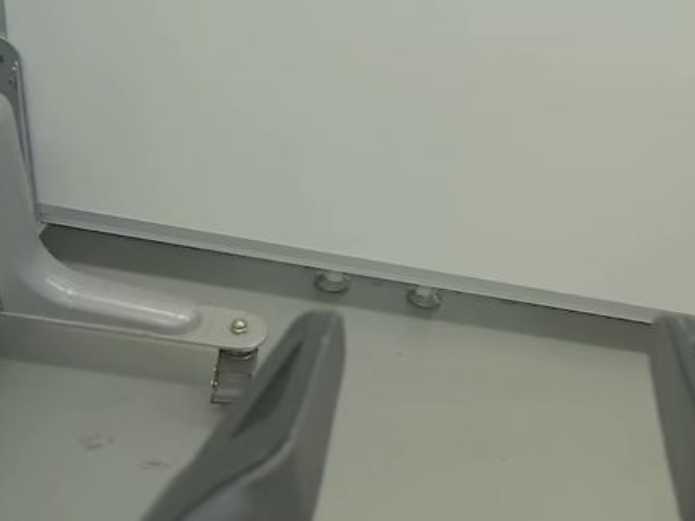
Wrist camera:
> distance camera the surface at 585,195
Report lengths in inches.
28.0 in
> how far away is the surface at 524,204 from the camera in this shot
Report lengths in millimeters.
721 mm
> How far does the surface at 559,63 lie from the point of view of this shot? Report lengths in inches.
25.1 in
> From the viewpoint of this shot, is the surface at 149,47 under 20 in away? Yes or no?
no
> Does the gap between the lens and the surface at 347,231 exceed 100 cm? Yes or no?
no
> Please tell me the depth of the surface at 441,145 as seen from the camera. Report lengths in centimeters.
69.3 cm
